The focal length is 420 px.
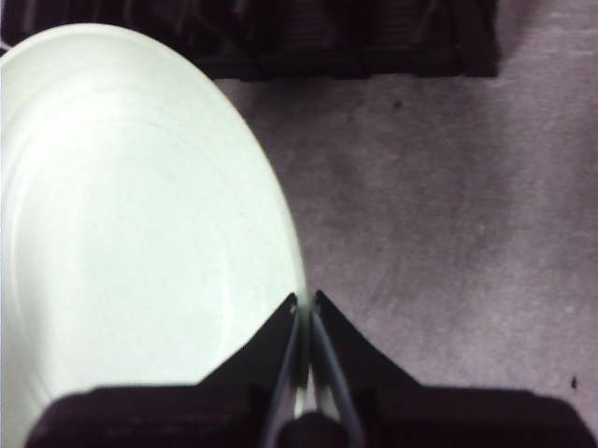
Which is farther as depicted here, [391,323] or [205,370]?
[391,323]

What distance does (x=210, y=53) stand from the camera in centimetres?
29.1

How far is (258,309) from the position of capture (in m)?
0.156

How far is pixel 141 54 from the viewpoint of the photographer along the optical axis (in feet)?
0.507

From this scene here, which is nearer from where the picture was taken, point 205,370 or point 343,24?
point 205,370

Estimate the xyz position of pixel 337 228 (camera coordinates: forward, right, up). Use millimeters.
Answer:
(261, 19, -3)

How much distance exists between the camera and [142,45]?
151mm

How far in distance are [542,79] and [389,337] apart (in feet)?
0.518

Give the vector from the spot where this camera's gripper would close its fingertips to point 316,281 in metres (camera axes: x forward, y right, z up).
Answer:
(0.131, 0.006, -0.011)

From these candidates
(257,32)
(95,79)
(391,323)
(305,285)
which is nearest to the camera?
(305,285)

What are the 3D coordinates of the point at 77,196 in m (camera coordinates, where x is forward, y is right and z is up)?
(0.195, -0.105, 0.012)

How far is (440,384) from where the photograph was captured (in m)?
0.225

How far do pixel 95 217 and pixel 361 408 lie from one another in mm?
166

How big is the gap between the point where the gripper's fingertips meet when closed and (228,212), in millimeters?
50

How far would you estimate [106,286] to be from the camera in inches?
7.61

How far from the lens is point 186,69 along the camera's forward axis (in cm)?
14.7

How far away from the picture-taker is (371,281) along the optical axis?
0.248m

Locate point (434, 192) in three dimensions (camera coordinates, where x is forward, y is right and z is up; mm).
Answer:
(235, 71, 17)

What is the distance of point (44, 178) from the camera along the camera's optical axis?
7.84 inches

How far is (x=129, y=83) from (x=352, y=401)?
14.8 cm

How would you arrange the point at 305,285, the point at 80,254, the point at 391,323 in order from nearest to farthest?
1. the point at 305,285
2. the point at 80,254
3. the point at 391,323

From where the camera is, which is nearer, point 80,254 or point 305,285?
point 305,285

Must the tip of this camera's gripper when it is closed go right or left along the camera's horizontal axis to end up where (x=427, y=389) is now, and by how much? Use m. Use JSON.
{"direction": "right", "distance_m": 0.017}

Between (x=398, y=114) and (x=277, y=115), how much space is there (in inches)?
3.33

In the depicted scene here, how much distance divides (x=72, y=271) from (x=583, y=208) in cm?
24.5

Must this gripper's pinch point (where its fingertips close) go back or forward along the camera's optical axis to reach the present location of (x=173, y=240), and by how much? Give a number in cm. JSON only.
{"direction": "forward", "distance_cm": 4.2}

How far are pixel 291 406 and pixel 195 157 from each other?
100mm
